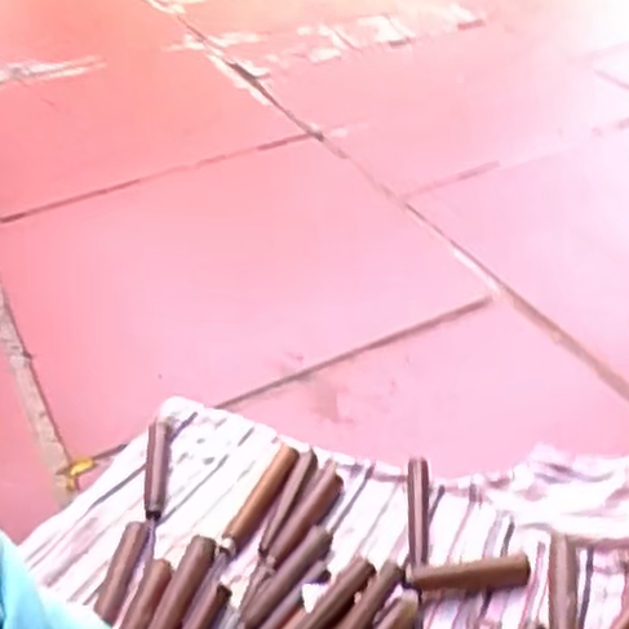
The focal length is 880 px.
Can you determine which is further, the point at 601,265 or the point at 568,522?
the point at 601,265

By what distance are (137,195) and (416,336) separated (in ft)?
1.97

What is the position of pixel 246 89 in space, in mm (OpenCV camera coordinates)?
(-133, -447, 1774)

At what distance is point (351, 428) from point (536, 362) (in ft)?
0.68

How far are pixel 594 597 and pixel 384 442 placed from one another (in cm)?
26.8

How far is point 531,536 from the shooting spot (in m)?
0.73

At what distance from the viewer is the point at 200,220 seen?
1382 mm

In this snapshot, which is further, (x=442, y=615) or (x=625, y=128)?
(x=625, y=128)

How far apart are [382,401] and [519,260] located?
456 mm

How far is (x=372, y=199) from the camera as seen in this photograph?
132.5 cm

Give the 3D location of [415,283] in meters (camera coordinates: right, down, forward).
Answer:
(0.139, -0.043, 1.193)

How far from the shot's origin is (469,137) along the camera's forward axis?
4.736 feet

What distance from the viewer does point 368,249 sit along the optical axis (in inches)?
48.61

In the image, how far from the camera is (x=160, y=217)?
54.08 inches

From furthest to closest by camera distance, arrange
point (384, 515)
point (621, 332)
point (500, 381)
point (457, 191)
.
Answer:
point (457, 191), point (621, 332), point (500, 381), point (384, 515)

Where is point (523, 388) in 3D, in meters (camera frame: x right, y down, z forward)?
(0.214, 0.075, 0.877)

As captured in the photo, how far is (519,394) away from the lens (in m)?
0.87

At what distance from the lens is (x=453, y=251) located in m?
1.20

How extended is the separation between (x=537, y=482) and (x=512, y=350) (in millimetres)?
186

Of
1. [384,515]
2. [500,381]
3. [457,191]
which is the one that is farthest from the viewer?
[457,191]

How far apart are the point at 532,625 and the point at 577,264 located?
2.286ft

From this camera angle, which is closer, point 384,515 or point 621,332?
point 384,515

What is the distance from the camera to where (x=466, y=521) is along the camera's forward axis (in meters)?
0.75
